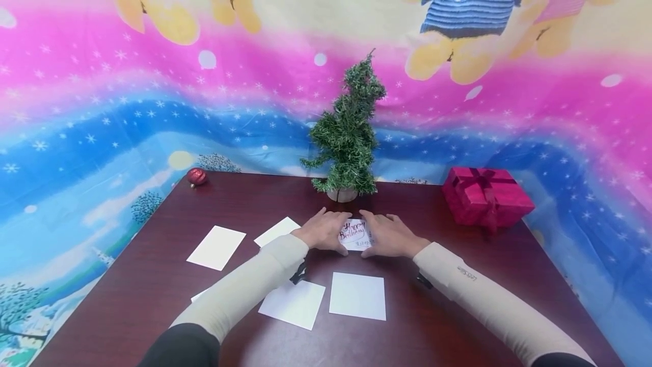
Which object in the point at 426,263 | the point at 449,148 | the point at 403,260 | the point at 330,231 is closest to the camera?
the point at 426,263

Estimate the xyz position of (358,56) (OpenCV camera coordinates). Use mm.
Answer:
(80, -308, 522)

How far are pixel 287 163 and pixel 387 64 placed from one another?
15.58 inches

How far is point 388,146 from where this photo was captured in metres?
0.680

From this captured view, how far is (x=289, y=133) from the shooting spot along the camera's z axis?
2.233 feet

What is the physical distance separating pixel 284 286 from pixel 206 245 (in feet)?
0.710

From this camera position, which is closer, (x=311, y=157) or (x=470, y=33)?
(x=470, y=33)

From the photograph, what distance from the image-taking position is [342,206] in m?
0.691

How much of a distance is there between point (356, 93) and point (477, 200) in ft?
1.347

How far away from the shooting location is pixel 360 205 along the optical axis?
0.691m

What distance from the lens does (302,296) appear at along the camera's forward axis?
19.13 inches

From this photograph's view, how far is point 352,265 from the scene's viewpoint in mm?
544

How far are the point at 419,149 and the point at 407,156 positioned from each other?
4.0cm

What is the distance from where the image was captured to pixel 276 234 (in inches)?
23.52

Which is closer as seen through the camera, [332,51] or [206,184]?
[332,51]

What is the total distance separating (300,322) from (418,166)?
0.560m

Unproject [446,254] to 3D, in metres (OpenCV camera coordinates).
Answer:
(0.218, 0.139, 0.421)

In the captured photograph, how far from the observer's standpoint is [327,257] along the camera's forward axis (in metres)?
0.556

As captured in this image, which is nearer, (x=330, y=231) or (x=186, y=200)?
(x=330, y=231)

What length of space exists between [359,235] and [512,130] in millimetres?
482

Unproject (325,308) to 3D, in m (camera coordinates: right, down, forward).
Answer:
(0.006, 0.274, 0.472)

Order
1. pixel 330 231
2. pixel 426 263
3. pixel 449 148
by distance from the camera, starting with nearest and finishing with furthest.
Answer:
pixel 426 263 < pixel 330 231 < pixel 449 148

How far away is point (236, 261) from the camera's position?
1.784 ft
